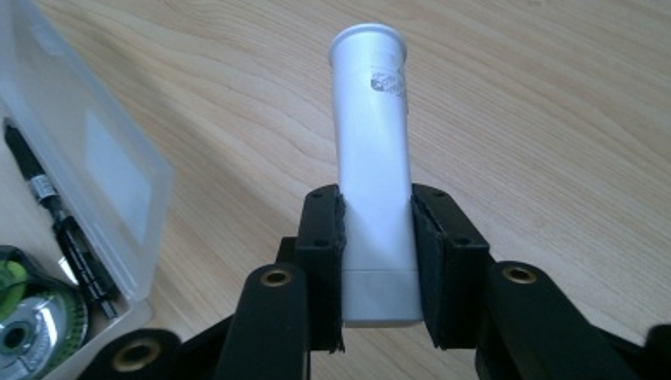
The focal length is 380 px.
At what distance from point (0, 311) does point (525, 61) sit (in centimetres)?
30.0

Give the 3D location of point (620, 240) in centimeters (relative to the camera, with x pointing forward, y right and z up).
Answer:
(17.5, 13.6, -2.4)

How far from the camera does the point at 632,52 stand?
229 millimetres

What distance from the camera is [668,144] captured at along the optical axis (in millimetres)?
198

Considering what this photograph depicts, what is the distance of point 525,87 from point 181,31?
228 mm

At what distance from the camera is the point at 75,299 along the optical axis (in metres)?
0.169

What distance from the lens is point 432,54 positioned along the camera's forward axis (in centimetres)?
23.7

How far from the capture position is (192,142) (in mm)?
215

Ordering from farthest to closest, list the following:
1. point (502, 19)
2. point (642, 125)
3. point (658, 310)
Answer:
point (502, 19)
point (642, 125)
point (658, 310)

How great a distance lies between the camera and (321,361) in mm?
158

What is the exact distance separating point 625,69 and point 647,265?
125 mm

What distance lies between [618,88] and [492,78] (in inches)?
2.88

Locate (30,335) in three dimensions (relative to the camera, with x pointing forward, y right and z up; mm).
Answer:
(159, -128, -61)

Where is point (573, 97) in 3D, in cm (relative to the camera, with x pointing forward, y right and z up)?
(21.6, 14.0, 5.4)

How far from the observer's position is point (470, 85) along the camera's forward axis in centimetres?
22.4

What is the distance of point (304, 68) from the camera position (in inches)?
9.34

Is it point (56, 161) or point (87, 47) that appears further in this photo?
point (87, 47)

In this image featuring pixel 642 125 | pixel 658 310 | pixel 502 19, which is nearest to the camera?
pixel 658 310

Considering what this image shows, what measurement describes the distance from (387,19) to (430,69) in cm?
5.3

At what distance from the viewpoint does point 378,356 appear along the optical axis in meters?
0.158

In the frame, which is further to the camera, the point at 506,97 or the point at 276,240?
the point at 506,97

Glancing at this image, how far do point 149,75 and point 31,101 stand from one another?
0.071m
